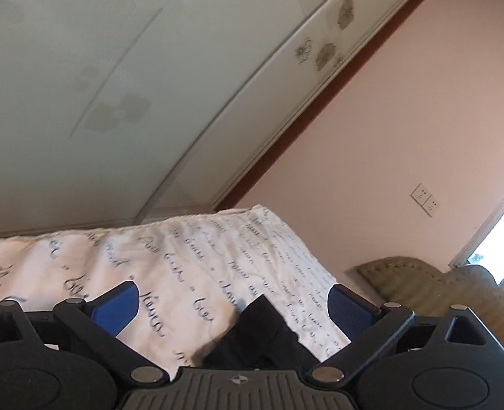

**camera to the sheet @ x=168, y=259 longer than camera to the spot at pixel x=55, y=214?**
No.

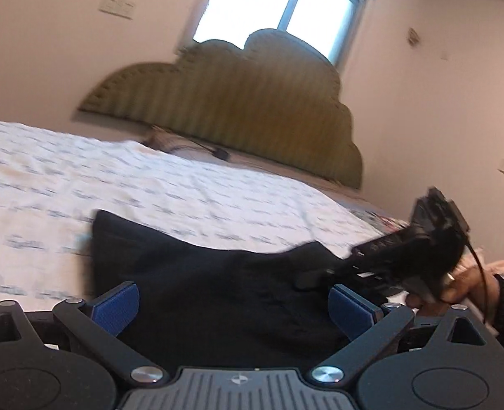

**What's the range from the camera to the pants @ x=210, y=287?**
The depth is 271mm.

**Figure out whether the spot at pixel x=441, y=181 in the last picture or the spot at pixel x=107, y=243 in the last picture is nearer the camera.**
The spot at pixel x=107, y=243 in the last picture is closest.

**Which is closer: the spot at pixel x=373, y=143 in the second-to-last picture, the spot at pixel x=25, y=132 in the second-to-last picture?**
The spot at pixel x=25, y=132 in the second-to-last picture is the nearer one.

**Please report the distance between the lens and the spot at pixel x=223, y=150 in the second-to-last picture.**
The spot at pixel x=223, y=150 in the second-to-last picture sits about 1221mm away.

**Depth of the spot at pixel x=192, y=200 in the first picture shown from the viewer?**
1387mm from the camera.

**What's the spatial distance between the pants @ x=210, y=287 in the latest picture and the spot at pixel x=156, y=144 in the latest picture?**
Estimated: 1163mm.

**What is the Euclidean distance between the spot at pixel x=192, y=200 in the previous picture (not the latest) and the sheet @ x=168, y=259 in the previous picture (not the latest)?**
Best guess: 1066mm.

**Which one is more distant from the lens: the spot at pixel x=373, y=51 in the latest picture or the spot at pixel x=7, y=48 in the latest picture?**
The farther one is the spot at pixel x=373, y=51 in the latest picture.

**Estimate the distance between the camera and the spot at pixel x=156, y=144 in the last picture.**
Its depth is about 1313mm.

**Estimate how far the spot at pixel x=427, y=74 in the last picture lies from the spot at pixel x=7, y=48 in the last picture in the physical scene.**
That's roughly 2919mm.

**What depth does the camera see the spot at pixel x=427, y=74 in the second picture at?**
About 2175mm.

